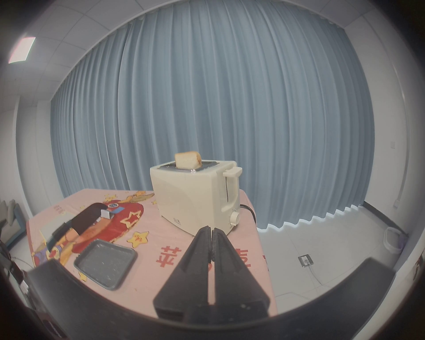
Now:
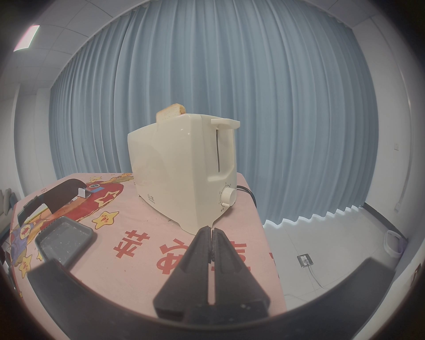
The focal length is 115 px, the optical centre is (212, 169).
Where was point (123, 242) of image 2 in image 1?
[162, 256]
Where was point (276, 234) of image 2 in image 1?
[278, 237]
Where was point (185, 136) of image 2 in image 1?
[207, 187]
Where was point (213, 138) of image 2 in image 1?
[224, 182]
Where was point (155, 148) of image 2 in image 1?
[183, 190]
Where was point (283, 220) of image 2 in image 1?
[285, 223]
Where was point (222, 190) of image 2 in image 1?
[230, 214]
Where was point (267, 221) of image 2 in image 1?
[269, 225]
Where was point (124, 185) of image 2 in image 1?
[143, 205]
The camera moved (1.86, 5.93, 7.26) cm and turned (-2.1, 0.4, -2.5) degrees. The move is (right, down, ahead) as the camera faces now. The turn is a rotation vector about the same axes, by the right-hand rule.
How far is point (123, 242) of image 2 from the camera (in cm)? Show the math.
Match in image 1: (162, 256)
Lens distortion: too large to triangulate
Depth by eye ≈ 12.5 cm
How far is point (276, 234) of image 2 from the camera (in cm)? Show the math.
Match in image 1: (278, 237)
Lens distortion: too large to triangulate
Depth by eye ≈ 94.3 cm
